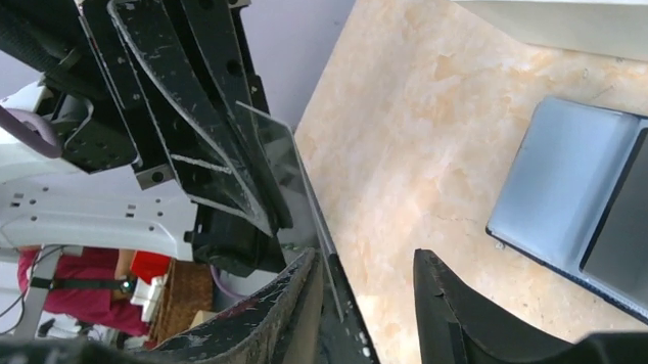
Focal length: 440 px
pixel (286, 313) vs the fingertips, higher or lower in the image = lower
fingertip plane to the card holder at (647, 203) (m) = 0.06
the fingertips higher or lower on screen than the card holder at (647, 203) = lower
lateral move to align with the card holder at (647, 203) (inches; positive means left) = -6
